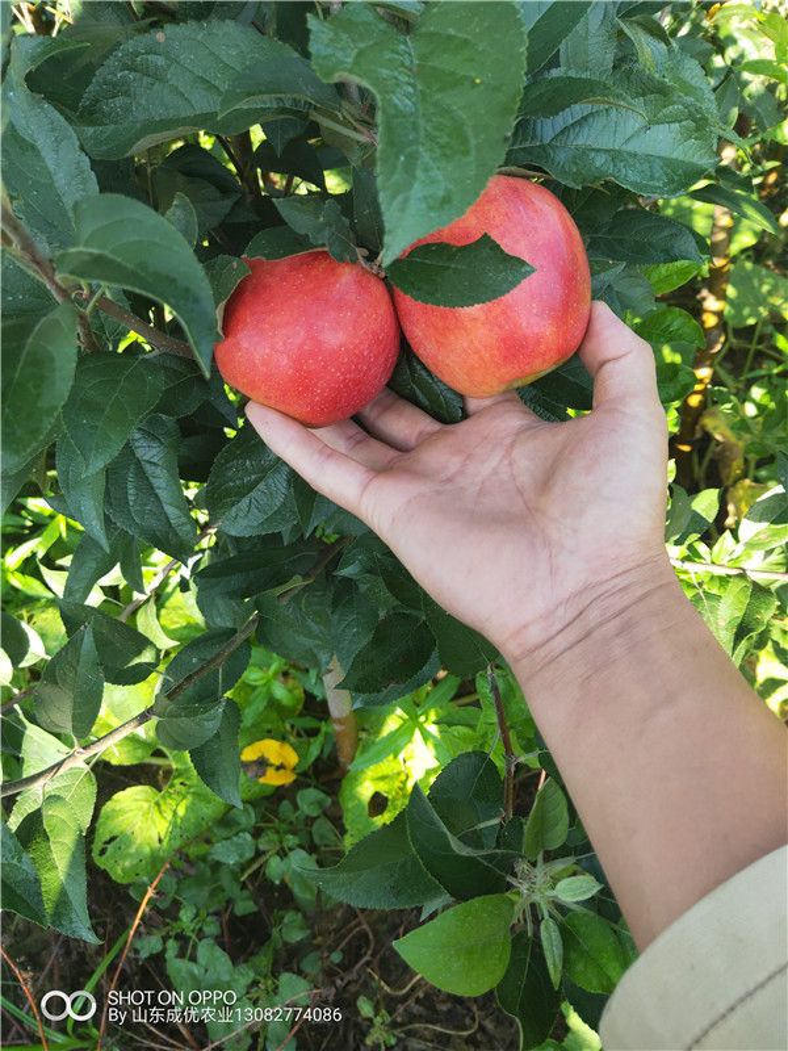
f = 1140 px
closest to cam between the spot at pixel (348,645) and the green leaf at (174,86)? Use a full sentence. Of the spot at pixel (348,645) and the green leaf at (174,86), the one in front from the camera's view is the green leaf at (174,86).
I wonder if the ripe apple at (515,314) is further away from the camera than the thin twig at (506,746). No.
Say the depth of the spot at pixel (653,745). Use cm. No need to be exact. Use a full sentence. Measured from the camera, the spot at pixel (653,745) is 47 cm away.
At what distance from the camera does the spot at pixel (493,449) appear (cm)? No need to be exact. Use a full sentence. Along the camera's viewing axis, the spot at pixel (493,449) is 56 cm out.
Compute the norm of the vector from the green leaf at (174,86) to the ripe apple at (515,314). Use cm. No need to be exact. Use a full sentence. The segment joining the green leaf at (174,86) and the ripe apple at (515,314) has a length of 16 cm.
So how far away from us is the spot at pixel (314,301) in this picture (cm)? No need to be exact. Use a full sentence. The spot at pixel (314,301) is at a depth of 47 cm.
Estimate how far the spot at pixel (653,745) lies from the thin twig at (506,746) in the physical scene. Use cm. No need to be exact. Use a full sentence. The vector from the thin twig at (506,746) to the spot at pixel (653,745) has a length of 14 cm.
